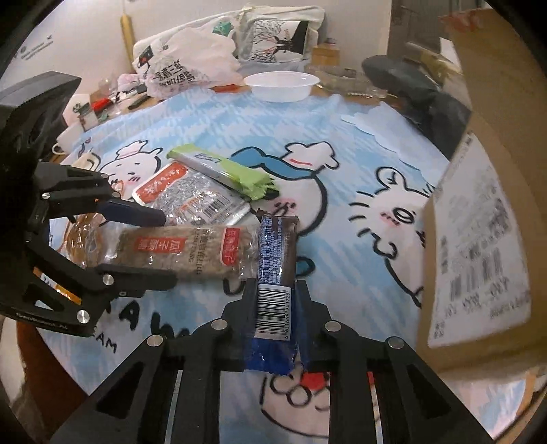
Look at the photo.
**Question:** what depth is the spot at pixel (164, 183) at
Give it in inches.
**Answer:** ~7.7in.

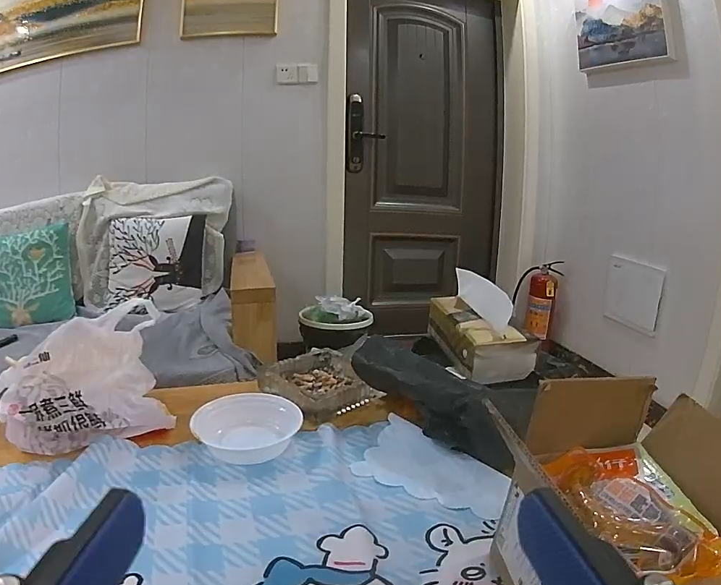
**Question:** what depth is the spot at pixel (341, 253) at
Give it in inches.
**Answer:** ~76.3in.

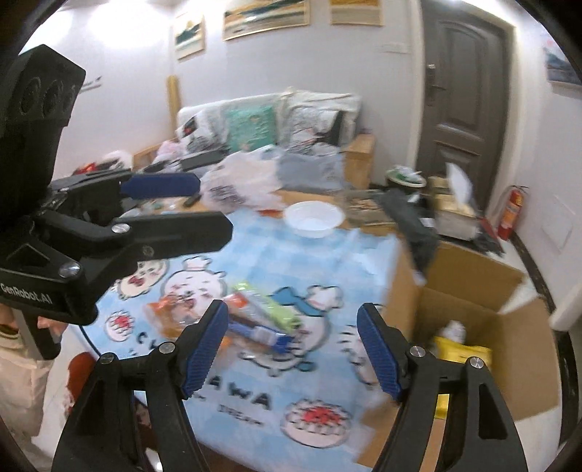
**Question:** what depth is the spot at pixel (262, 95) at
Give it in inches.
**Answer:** ~59.4in.

